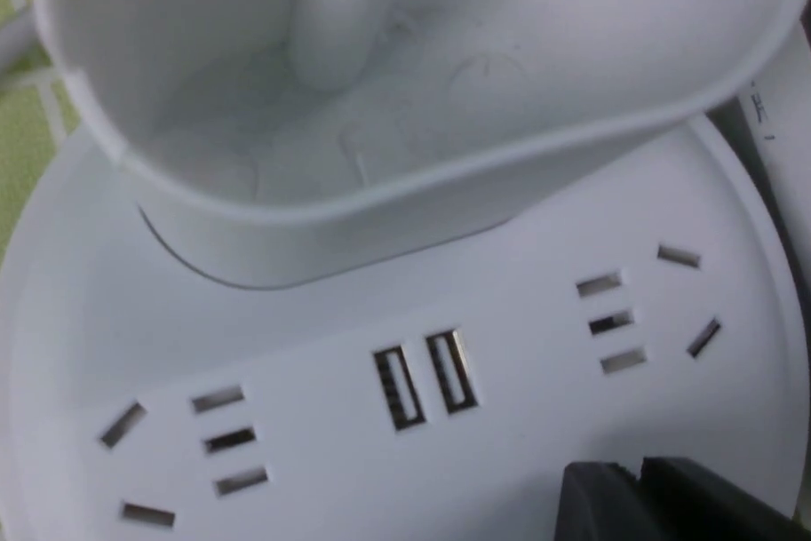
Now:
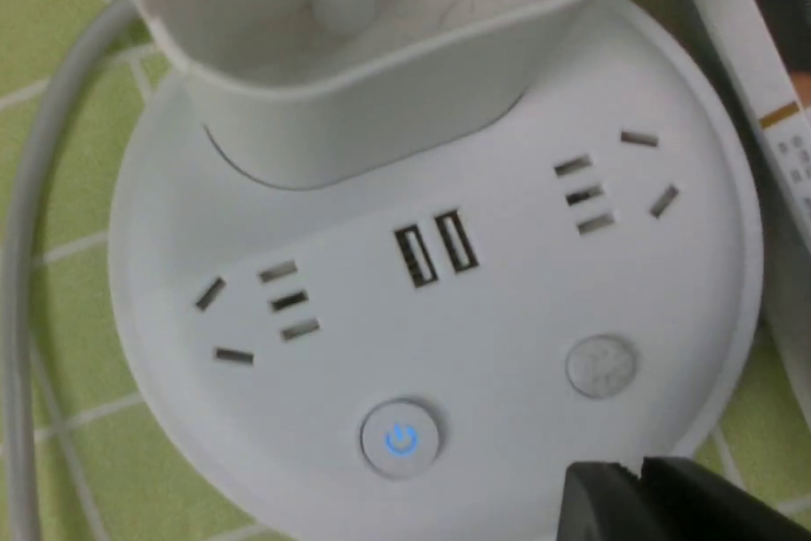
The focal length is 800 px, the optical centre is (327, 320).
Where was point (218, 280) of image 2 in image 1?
[136, 406]
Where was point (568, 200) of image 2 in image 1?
[591, 328]
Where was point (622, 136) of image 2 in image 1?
[659, 251]
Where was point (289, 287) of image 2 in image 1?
[231, 421]
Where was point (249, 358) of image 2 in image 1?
[168, 519]
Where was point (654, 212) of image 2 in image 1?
[692, 351]
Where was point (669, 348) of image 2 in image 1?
hidden
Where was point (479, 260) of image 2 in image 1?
[477, 399]
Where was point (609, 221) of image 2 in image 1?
[639, 359]
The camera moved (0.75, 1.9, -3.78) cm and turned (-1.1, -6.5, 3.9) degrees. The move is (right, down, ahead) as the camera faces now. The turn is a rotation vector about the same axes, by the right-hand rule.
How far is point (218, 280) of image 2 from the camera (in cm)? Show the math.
Match in image 1: (136, 406)
Lens distortion: small
Without the rotation = (136, 406) rotated by (1.1, 6.5, -3.9) degrees = (236, 398)
Disparity in y = 398 − 280 = 118 px
Pixels from centre = 398 − 320 = 78 px
Depth = (focal length × move down − pixels from centre × move ahead) ÷ disparity = (800 × 1.9 − 78 × (-3.78)) ÷ 118 = (1520 − (-294.84)) ÷ 118 = 1814.84 ÷ 118 = 15.4 cm
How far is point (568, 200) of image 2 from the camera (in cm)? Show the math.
Match in image 1: (591, 328)
Lens distortion: small
Without the rotation = (591, 328) rotated by (1.1, 6.5, -3.9) degrees = (695, 291)
Disparity in x = 695 − 568 = 127 px
Pixels from centre = 695 − 327 = 368 px
Depth = (focal length × move right − pixels from centre × move ahead) ÷ disparity = (800 × 0.75 − 368 × (-3.78)) ÷ 127 = (600 − (-1391.04)) ÷ 127 = 1991.04 ÷ 127 = 15.7 cm
